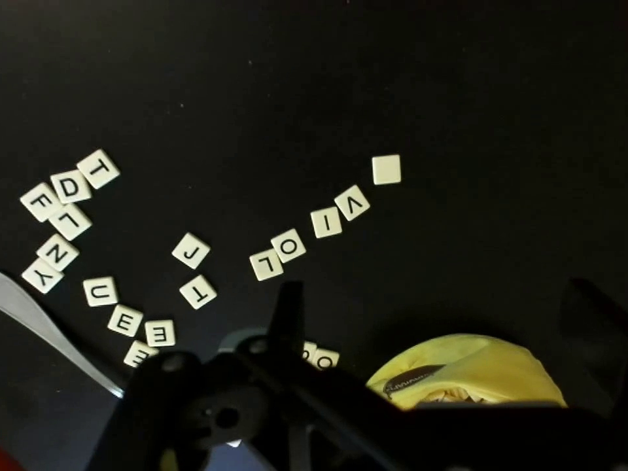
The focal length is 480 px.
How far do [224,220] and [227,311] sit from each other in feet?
0.223

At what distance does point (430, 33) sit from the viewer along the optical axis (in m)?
0.306

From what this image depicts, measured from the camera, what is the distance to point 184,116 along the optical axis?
0.312 metres

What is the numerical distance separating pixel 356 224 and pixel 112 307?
18.0cm

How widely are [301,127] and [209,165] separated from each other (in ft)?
0.216

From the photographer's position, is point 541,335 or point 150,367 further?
point 541,335

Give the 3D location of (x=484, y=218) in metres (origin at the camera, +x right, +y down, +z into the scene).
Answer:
(0.125, -0.013, 0.344)

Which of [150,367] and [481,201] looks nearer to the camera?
[150,367]

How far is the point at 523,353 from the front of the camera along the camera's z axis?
357mm

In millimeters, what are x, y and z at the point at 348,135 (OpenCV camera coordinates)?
(23, -67, 322)

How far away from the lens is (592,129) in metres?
0.331

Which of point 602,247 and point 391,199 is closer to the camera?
point 391,199

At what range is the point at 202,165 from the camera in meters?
0.321

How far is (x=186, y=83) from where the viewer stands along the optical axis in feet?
1.006

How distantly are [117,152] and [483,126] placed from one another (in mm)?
243

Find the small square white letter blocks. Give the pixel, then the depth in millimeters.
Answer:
(191, 250), 335 millimeters

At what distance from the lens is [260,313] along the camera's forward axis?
354mm

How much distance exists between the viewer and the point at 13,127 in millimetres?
308
